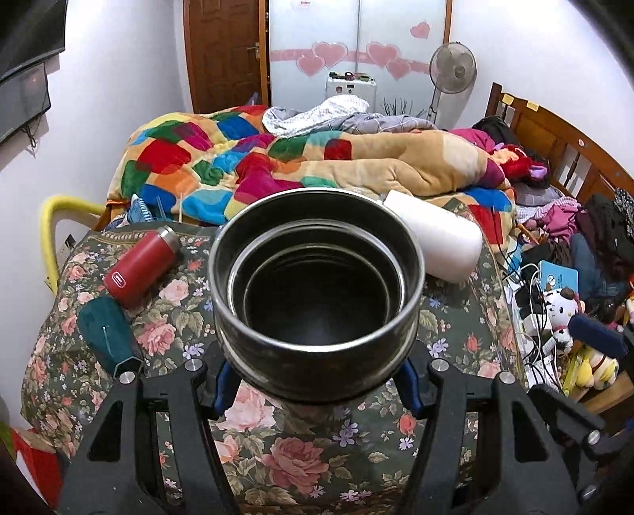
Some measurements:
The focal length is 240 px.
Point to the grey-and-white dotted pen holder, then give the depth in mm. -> This photo doesn't show any grey-and-white dotted pen holder.
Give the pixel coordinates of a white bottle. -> [436, 238]
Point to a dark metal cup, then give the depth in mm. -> [317, 293], 118mm
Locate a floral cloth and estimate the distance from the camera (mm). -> [301, 456], 167mm
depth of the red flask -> Around 252mm.
